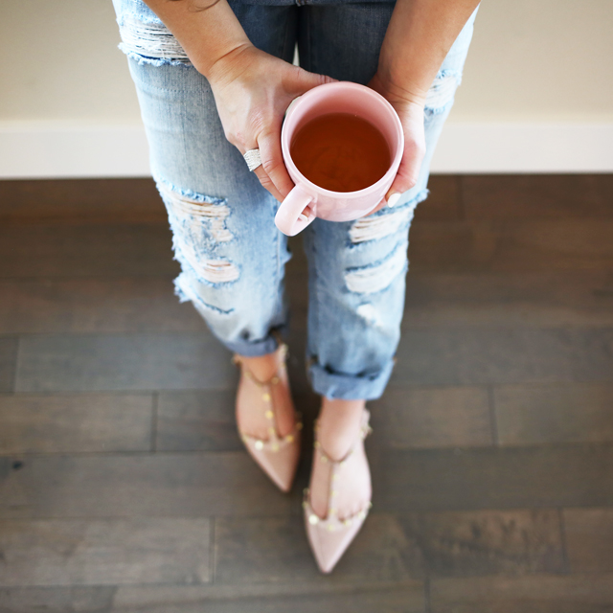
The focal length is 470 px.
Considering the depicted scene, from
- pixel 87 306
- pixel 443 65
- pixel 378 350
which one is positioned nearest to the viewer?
pixel 443 65

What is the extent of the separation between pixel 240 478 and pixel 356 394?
0.34 meters

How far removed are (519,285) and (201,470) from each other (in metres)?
0.80

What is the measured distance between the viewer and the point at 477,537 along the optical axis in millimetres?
919

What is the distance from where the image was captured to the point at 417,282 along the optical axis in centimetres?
107

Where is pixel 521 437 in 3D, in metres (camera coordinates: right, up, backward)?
(0.45, -0.27, -0.98)

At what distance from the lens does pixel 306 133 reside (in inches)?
17.5

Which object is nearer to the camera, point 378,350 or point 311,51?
point 311,51

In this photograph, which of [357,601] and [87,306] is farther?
[87,306]

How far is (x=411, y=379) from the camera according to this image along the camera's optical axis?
1012 mm

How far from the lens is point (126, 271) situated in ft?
3.49

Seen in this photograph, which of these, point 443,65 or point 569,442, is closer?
point 443,65

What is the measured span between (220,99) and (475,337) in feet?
2.60

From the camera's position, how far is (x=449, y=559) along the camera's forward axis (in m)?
0.90

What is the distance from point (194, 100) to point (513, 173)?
2.90 ft

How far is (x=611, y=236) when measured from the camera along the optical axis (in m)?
1.10

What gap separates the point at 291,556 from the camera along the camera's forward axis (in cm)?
90

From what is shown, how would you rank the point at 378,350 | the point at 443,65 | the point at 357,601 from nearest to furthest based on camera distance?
the point at 443,65 < the point at 378,350 < the point at 357,601

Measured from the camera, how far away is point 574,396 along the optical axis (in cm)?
101

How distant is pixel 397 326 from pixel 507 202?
1.87 feet

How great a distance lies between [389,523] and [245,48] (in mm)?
853

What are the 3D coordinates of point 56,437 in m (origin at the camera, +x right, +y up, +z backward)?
(-0.51, -0.27, -0.97)

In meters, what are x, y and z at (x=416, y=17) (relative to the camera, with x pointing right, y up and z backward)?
(0.10, 0.25, -0.41)
